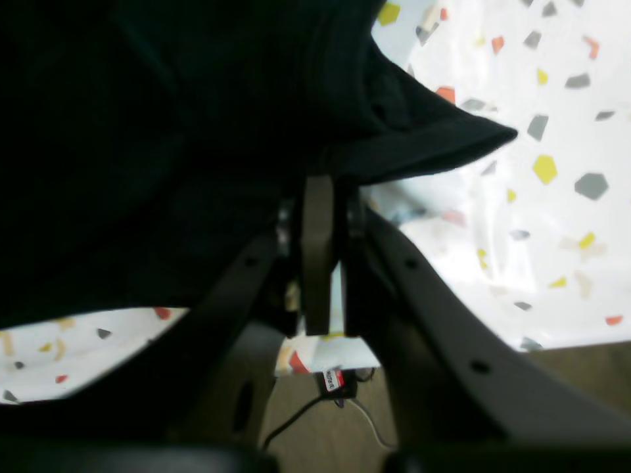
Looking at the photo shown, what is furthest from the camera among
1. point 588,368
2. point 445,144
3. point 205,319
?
point 588,368

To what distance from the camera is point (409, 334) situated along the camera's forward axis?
68 millimetres

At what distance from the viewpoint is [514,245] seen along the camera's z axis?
17.9 cm

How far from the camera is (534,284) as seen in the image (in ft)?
0.591

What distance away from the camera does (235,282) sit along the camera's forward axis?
79 mm

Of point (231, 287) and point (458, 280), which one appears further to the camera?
point (458, 280)

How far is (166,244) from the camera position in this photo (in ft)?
0.636

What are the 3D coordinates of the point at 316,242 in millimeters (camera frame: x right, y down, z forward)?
(0, 2, 93)

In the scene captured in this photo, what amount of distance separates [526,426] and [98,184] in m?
0.212

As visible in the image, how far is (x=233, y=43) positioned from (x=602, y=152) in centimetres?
18.3

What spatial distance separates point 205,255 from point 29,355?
0.517 ft

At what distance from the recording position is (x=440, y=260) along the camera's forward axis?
0.188 metres

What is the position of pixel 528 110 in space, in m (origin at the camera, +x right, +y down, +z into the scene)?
(0.103, -0.061, 0.169)

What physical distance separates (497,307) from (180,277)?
166 millimetres

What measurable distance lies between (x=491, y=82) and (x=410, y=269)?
0.137m

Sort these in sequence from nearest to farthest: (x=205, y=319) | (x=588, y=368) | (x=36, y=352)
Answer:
(x=205, y=319) → (x=36, y=352) → (x=588, y=368)

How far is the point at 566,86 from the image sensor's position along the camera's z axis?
0.165m

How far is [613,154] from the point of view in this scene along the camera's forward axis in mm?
165

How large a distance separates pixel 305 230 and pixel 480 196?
122 mm

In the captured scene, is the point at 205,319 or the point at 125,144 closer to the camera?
the point at 205,319

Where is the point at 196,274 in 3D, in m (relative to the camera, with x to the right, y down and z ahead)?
(-0.062, 0.020, 0.190)

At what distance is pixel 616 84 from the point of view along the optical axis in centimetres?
16.1
